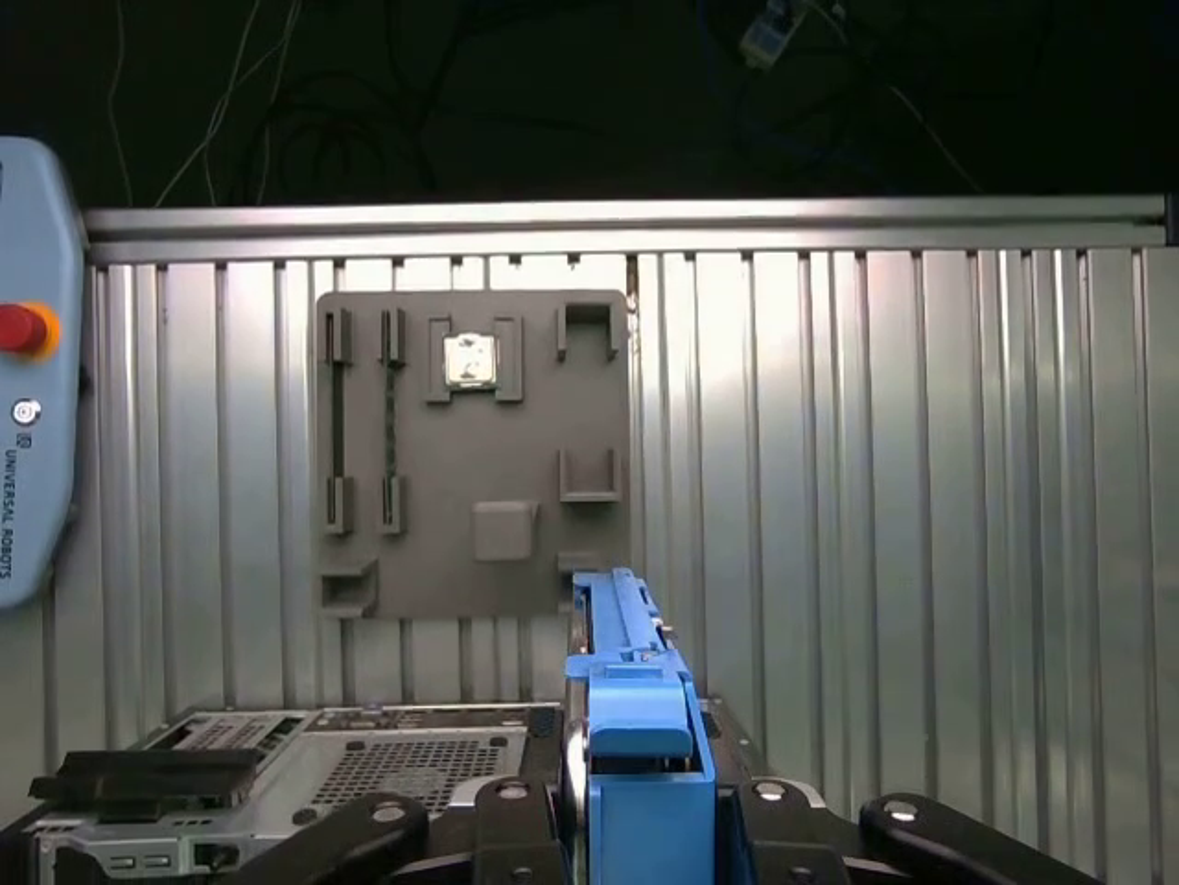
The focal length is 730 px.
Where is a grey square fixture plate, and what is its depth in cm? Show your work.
Pixel: (470, 463)
Endpoints: (472, 290), (472, 616)
Size in pixels = 616 - 290 = 326 px
True size ≈ 21.6 cm
Distance = focal length × true size / size in pixels = 730 × 21.6 / 326 = 48.4 cm
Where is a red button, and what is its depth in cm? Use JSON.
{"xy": [21, 329], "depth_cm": 43.1}
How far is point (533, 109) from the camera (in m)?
1.31
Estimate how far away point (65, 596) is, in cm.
48.2
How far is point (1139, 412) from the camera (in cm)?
50.6
